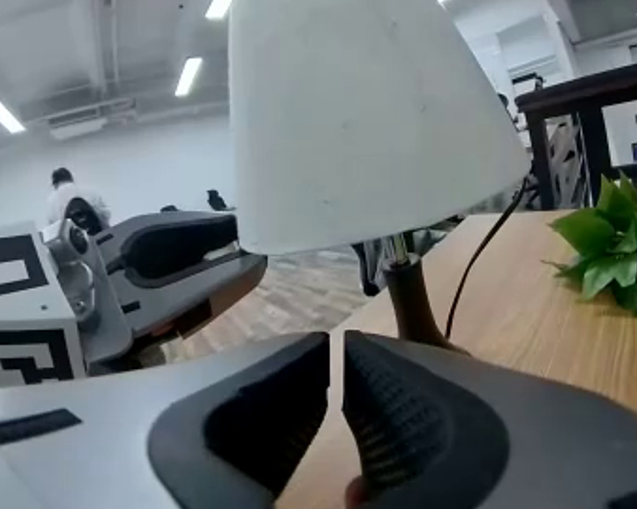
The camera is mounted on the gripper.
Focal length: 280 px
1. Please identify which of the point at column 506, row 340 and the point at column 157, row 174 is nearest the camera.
point at column 506, row 340
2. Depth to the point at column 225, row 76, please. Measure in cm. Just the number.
515.0
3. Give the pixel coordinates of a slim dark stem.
column 413, row 300
